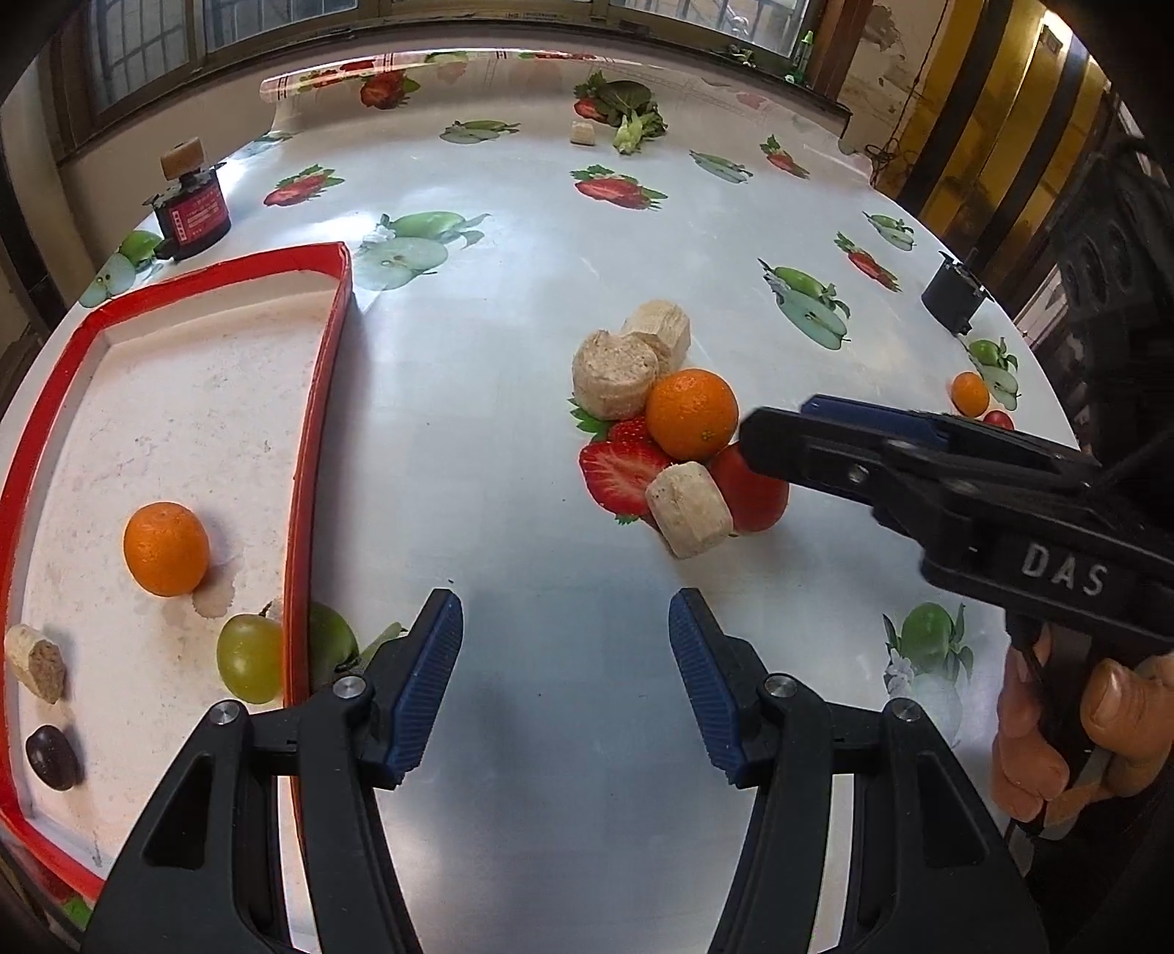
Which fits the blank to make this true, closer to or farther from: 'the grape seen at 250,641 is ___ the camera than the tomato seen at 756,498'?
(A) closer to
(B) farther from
(A) closer to
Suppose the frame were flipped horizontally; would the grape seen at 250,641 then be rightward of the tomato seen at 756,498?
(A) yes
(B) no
(A) yes
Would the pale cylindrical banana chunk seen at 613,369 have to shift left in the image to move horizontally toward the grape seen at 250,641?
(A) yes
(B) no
(A) yes
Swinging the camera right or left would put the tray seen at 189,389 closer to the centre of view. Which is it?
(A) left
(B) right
(A) left
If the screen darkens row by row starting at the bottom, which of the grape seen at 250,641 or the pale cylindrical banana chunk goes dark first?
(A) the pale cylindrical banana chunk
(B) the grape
(B) the grape
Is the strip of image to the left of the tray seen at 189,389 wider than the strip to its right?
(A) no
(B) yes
(A) no
